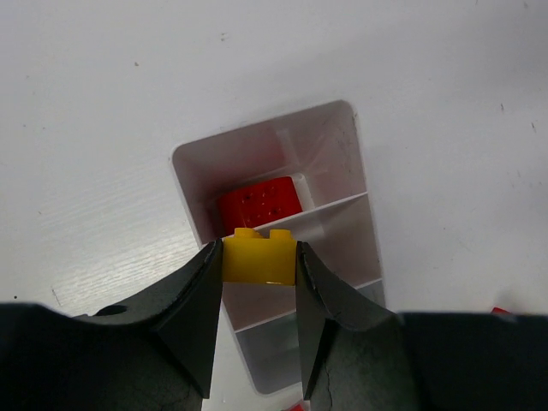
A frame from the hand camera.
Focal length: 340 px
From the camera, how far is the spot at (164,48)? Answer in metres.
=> 0.303 metres
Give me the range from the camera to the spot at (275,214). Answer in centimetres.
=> 24.9 centimetres
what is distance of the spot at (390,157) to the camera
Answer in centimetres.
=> 30.7 centimetres
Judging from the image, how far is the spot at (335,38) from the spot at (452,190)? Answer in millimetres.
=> 181 millimetres
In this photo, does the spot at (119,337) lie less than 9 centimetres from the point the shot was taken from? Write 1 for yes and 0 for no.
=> 1
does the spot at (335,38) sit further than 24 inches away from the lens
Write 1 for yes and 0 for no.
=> 0
